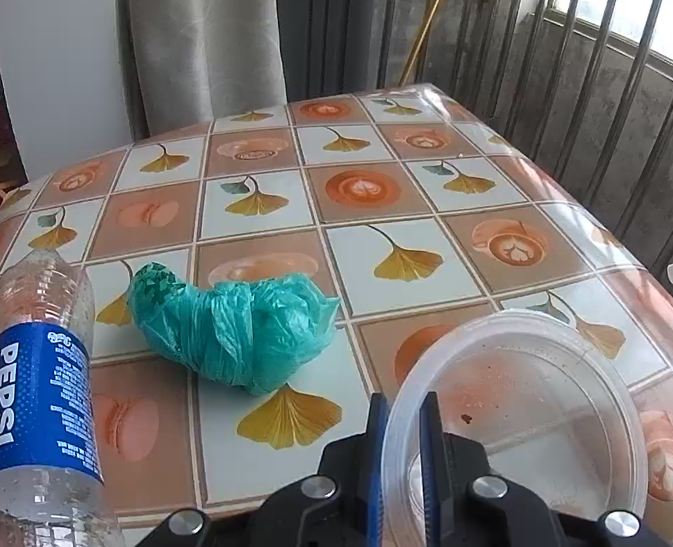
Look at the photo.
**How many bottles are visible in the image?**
One bottle.

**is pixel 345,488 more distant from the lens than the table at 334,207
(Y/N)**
N.

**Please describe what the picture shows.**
A black gripper is positioned at a round clear plastic container on a table with a patterned cover, alongside a crumpled green plastic bag and a Pepsi bottle.

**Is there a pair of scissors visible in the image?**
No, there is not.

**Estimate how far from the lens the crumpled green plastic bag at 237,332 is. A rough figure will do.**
Around 19 cm.

